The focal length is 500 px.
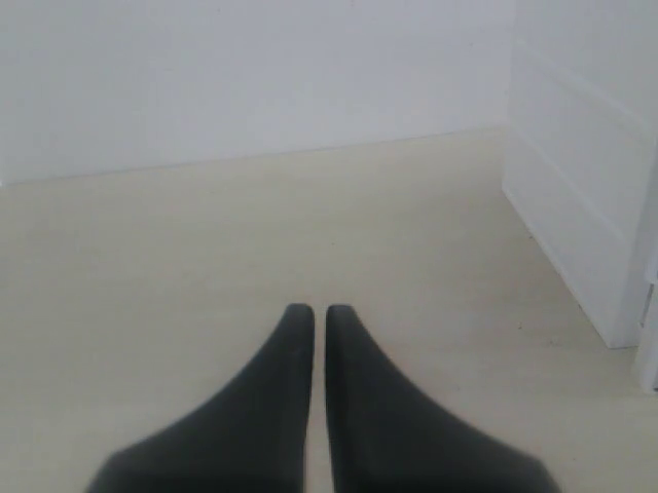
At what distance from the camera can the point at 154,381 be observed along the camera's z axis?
1.156 feet

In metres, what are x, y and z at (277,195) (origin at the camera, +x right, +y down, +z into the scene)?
(-0.057, -0.032, 0.574)

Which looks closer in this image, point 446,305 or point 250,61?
point 446,305

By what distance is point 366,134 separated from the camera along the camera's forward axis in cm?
67.0

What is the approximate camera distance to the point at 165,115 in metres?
0.633

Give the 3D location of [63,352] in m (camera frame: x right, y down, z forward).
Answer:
(-0.202, 0.099, 0.392)

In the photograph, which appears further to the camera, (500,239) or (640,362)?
(500,239)

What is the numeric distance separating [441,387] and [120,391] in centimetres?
21.5

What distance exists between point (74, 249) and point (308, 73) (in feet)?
1.090

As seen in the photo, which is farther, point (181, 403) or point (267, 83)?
point (267, 83)

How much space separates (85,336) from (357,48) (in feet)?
1.409

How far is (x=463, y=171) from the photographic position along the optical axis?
56.6 centimetres

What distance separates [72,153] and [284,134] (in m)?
0.268

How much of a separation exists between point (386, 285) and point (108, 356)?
0.219 metres

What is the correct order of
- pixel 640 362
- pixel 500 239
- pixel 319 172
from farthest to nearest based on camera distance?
1. pixel 319 172
2. pixel 500 239
3. pixel 640 362

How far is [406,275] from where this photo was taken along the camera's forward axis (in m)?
0.419

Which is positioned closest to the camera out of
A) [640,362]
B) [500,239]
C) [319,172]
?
[640,362]

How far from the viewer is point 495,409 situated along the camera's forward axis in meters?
0.300

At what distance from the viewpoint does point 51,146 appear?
2.099 ft

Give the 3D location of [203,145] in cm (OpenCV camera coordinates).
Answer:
(-16.1, -10.2, 65.8)

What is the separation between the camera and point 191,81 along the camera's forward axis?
24.19 inches

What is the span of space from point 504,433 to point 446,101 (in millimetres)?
464

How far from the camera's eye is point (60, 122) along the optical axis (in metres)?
0.626
